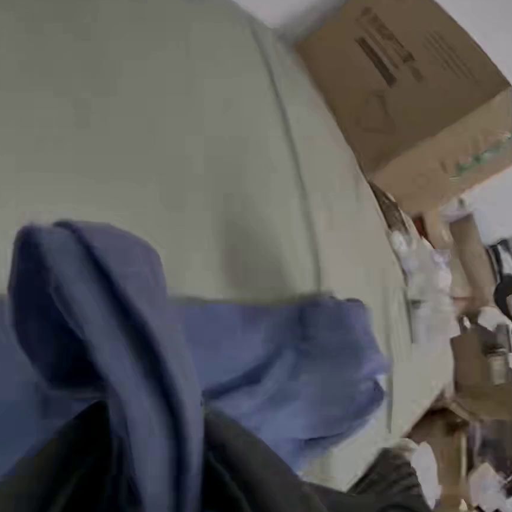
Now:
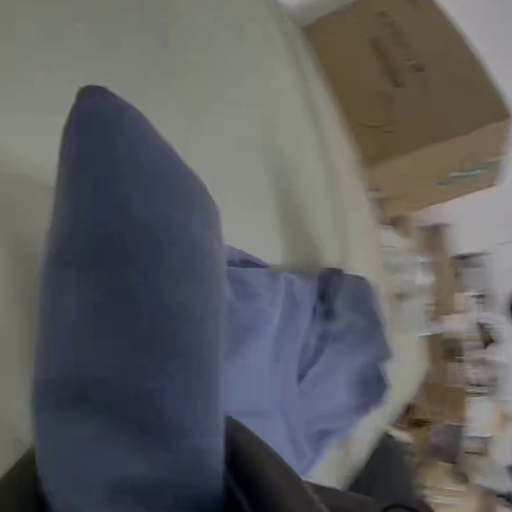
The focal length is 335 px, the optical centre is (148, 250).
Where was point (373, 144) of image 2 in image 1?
[373, 147]
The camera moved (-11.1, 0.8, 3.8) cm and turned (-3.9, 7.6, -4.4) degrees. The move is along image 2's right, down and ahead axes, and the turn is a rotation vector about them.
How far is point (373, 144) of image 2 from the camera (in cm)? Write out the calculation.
In image 1: (373, 147)
Lens distortion: too large to triangulate
Depth by eye: about 77.0 cm
